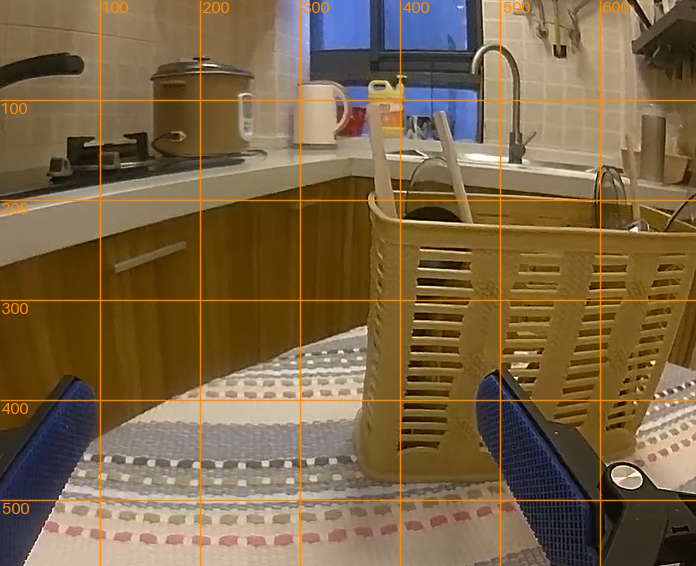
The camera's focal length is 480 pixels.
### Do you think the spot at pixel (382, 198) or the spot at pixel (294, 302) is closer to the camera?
spot at pixel (382, 198)

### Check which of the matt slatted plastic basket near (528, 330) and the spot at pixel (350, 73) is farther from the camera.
spot at pixel (350, 73)

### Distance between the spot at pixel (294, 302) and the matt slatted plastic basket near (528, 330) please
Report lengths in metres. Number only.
0.877

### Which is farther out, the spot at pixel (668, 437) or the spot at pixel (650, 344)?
spot at pixel (668, 437)

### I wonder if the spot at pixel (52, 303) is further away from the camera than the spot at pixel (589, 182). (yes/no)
no

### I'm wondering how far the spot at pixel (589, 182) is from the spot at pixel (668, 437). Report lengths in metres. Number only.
0.918

